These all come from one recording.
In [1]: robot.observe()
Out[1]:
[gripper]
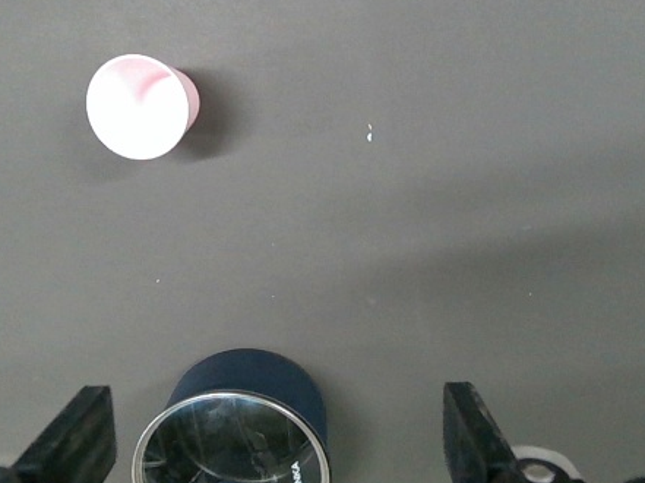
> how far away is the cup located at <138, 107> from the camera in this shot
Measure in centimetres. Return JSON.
{"answer_cm": 47.4}
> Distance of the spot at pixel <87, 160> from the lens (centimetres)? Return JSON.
{"answer_cm": 50.0}
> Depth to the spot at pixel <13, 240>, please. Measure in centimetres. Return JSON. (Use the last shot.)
{"answer_cm": 52.4}
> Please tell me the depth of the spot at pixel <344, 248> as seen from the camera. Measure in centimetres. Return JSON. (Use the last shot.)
{"answer_cm": 52.0}
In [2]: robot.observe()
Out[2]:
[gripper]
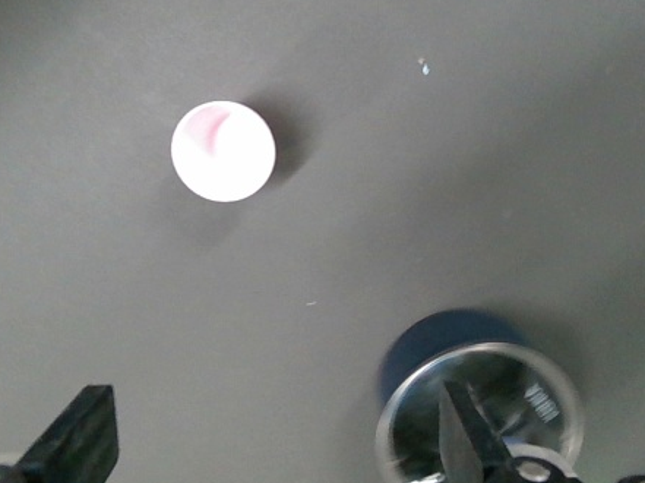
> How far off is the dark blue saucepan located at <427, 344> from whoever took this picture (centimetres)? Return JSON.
{"answer_cm": 50.3}
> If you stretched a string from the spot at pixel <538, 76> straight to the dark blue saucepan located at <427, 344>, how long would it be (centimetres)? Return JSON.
{"answer_cm": 25.4}
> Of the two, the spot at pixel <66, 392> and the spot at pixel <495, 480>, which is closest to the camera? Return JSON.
{"answer": "spot at pixel <495, 480>"}
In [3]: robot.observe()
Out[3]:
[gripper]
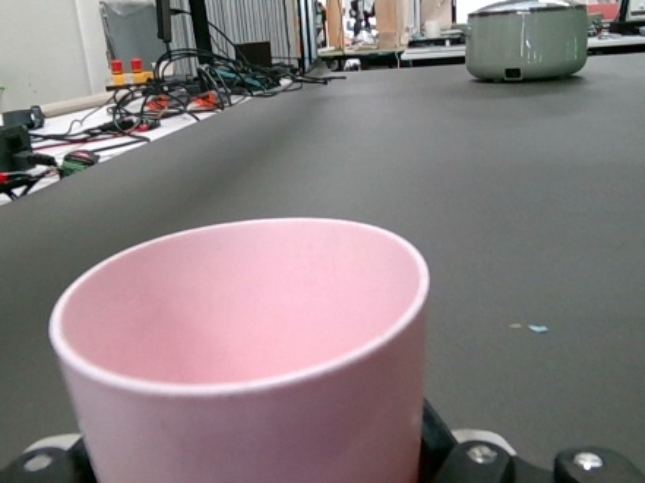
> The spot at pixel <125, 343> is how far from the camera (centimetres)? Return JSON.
{"answer_cm": 12.8}
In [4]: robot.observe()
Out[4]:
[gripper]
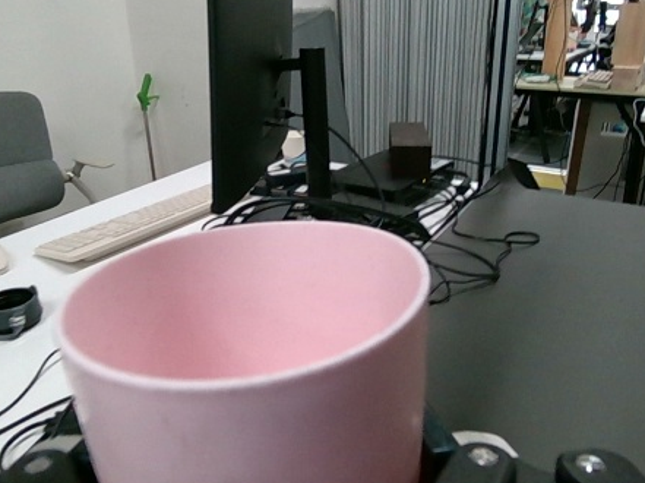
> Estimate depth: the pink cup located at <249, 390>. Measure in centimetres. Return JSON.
{"answer_cm": 8.1}
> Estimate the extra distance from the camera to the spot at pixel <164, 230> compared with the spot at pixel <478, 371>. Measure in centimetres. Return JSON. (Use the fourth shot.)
{"answer_cm": 43.5}
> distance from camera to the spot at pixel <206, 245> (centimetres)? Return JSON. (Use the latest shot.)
{"answer_cm": 14.2}
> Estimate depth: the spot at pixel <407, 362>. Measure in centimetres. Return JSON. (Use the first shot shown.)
{"answer_cm": 55.2}
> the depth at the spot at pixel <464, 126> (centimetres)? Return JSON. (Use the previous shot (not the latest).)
{"answer_cm": 71.5}
